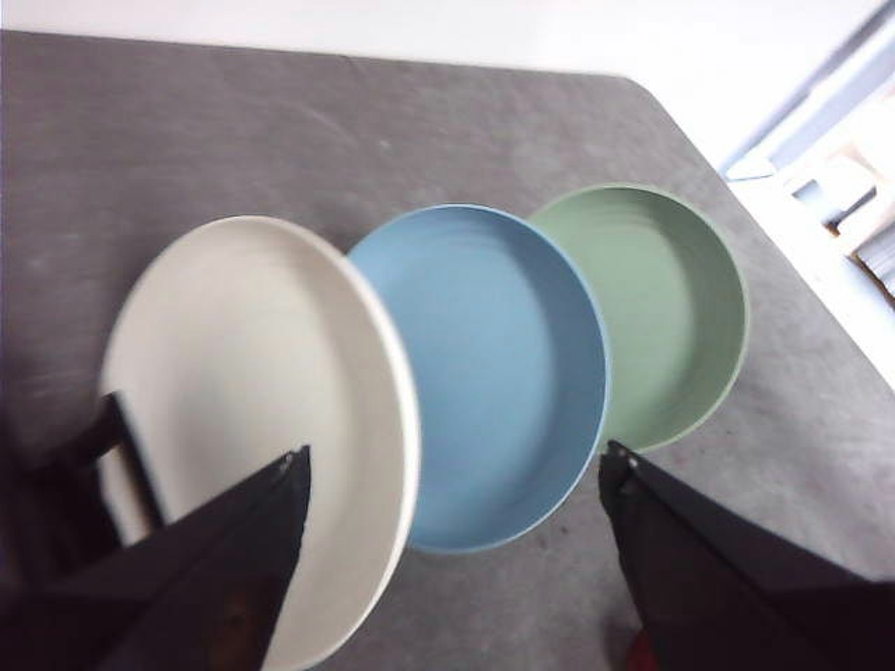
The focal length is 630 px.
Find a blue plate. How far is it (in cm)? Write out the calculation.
Position in the image: (495, 315)
Edge pixels: (458, 206), (526, 530)
Size in the image = sqrt((526 - 458)^2 + (530 - 206)^2) = 331 px
True size: about 19.1 cm
Depth = focal length * true size / size in the image = 630 * 19.1 / 331 = 36.4 cm
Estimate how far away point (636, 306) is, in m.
0.478
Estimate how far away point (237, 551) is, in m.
0.096
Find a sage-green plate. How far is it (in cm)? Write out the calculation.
Position in the image: (663, 276)
Edge pixels: (616, 185), (692, 428)
Size in the image = sqrt((692 - 616)^2 + (428 - 185)^2) = 255 px
True size: about 18.3 cm
Depth = focal length * true size / size in the image = 630 * 18.3 / 255 = 45.2 cm
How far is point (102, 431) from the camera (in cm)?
33.0
